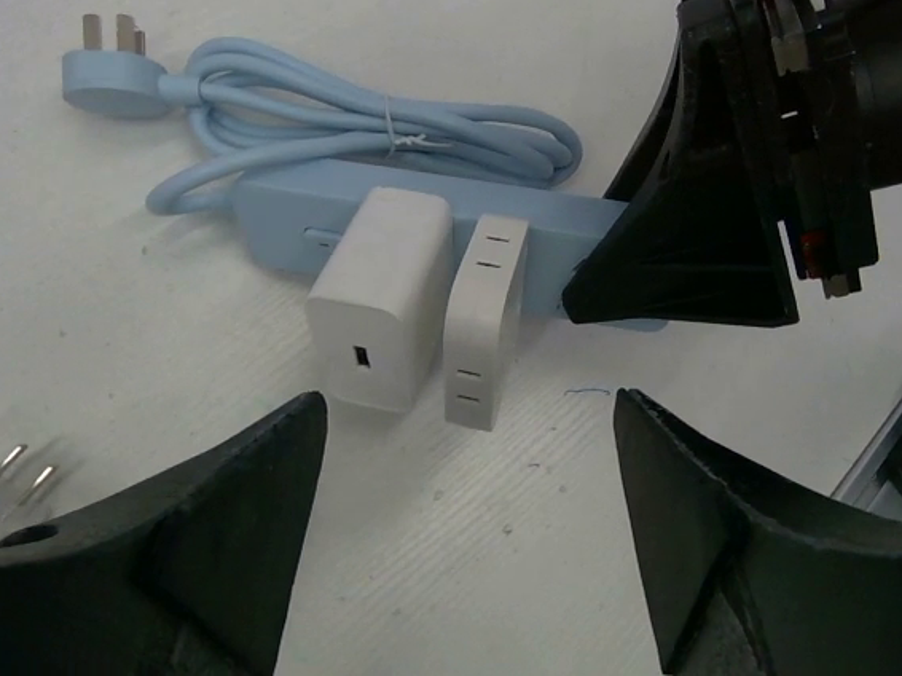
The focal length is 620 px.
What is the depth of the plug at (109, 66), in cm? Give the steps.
True size ≈ 3.4 cm
Opposite edges: (62, 66), (163, 66)
Size in pixels = 163 - 62 = 101 px
Depth = focal length · true size / size in pixels = 620 · 3.4 / 101 = 20.9 cm
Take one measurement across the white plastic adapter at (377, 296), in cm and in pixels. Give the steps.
True size ≈ 7.0 cm
Opposite edges: (359, 403), (397, 190)
Size in pixels = √((397 - 359)² + (403 - 190)²) = 216 px
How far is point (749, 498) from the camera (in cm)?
8.4
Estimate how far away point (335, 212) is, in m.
0.223
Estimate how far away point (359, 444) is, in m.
0.265
